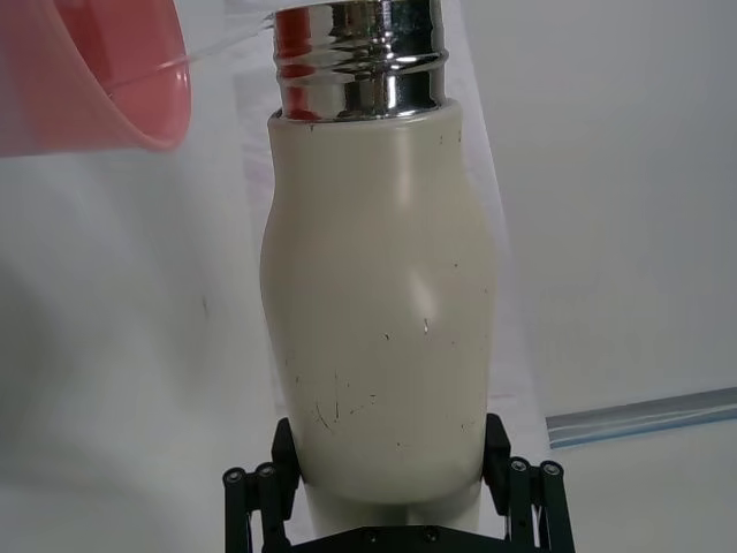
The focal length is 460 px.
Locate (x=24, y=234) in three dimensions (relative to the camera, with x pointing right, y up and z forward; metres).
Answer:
(-0.135, 0.019, 0.174)

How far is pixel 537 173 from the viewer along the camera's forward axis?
687 mm

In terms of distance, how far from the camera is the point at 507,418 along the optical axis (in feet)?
1.759

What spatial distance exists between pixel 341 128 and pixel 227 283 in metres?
0.328

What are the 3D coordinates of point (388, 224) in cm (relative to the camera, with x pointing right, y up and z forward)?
(0.4, 1.4, 11.0)

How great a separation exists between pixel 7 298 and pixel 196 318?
0.166 meters

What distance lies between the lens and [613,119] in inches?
26.56

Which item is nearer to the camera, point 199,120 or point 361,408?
point 361,408

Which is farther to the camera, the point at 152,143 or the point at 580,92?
the point at 580,92

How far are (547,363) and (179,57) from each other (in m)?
0.716

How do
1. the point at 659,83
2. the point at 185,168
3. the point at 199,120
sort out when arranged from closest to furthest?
the point at 185,168, the point at 199,120, the point at 659,83

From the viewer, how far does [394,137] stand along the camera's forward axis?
10.4 centimetres

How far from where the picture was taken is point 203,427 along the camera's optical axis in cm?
30.6

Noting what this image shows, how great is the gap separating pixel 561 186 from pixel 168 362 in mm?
618

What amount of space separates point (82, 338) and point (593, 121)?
71.4cm

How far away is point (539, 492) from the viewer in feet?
0.477

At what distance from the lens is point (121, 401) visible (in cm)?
21.8

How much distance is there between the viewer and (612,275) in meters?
0.708

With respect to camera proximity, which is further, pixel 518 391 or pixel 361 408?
pixel 518 391

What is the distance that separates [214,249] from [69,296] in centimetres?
19.8

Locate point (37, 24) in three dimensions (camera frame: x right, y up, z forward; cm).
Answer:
(-5.4, 4.2, 7.3)

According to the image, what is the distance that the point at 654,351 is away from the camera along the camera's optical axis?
72.2 cm

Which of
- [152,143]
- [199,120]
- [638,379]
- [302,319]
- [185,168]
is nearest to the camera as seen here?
[152,143]
